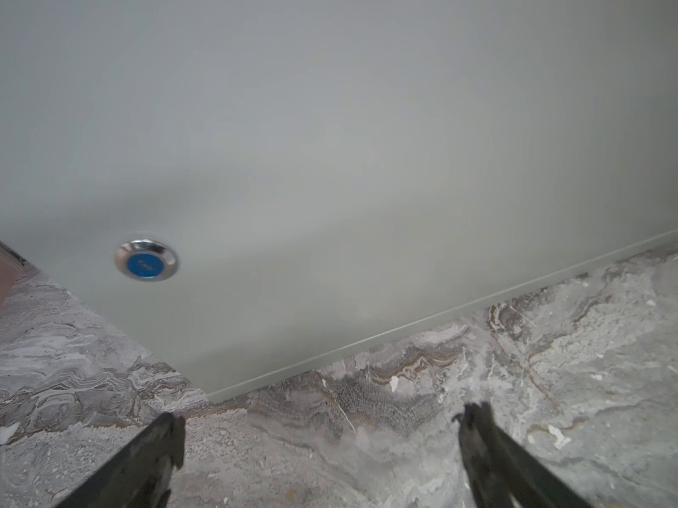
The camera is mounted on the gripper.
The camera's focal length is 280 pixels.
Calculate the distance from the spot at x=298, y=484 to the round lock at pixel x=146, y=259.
19.2 cm

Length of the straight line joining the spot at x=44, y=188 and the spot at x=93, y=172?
1.9 cm

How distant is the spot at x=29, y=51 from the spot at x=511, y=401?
32.0 cm

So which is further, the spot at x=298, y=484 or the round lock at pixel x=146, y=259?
the spot at x=298, y=484

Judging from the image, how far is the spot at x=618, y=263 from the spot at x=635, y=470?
17.9 cm

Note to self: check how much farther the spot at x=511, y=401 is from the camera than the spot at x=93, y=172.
13.3 cm

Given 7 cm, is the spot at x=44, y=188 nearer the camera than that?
no

